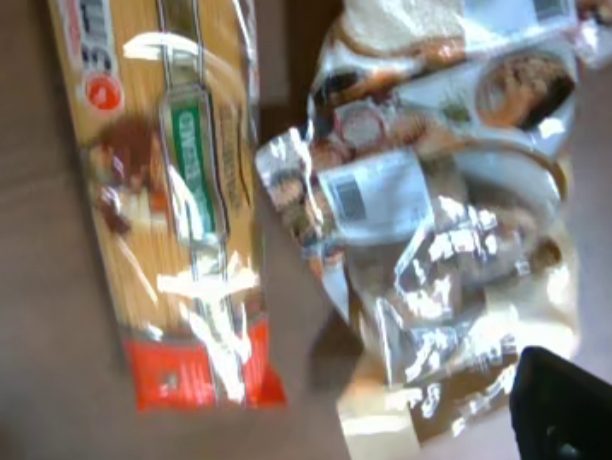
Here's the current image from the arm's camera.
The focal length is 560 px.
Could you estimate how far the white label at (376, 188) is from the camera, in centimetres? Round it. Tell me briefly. Somewhere near 27 cm.
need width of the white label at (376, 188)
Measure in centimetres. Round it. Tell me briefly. It's about 5 cm across.
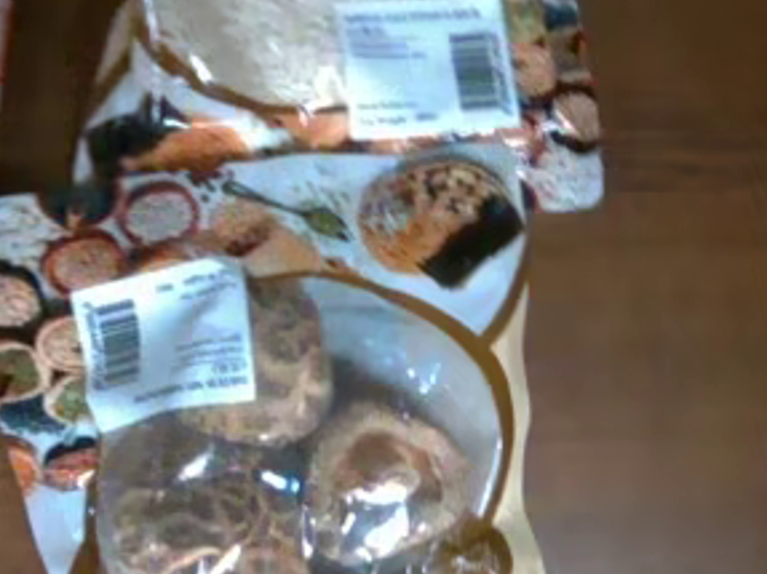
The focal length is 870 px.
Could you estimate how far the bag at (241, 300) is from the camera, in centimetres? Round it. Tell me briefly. Somewhere near 23 cm.
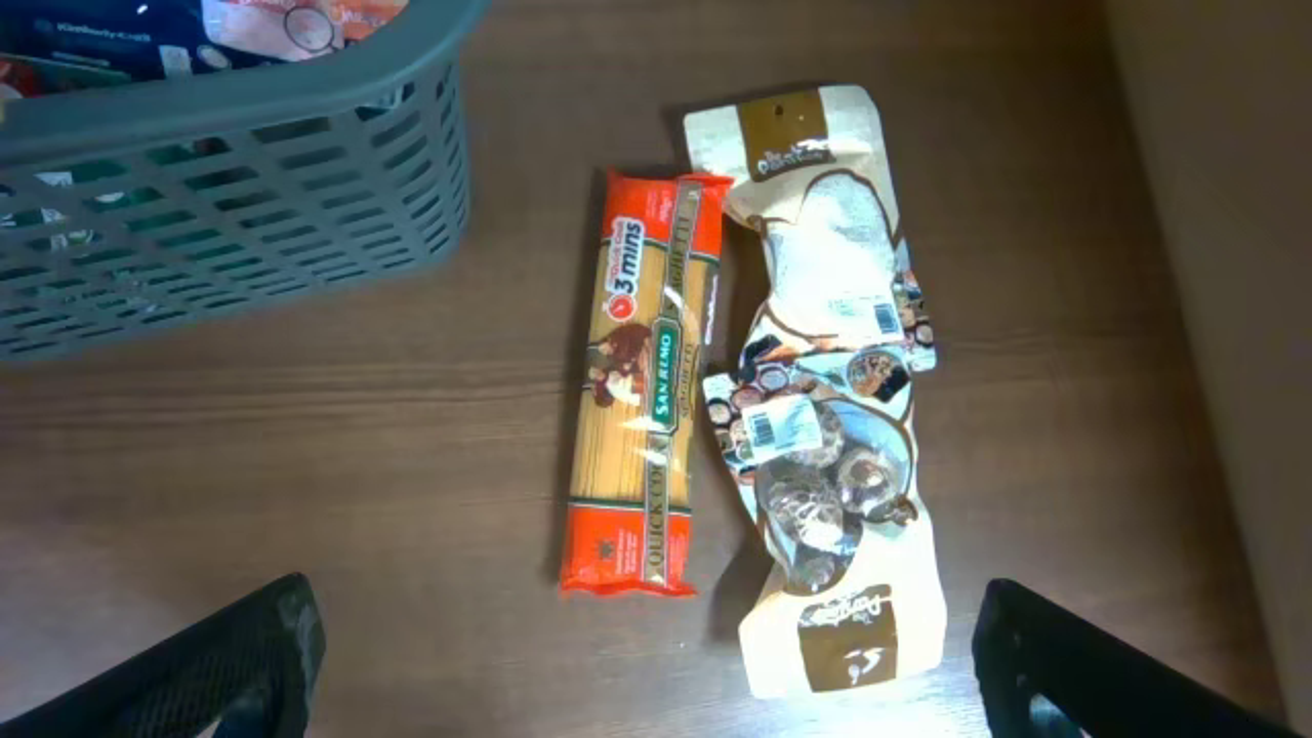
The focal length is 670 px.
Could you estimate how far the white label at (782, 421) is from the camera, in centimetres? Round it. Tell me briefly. Somewhere near 47 cm.
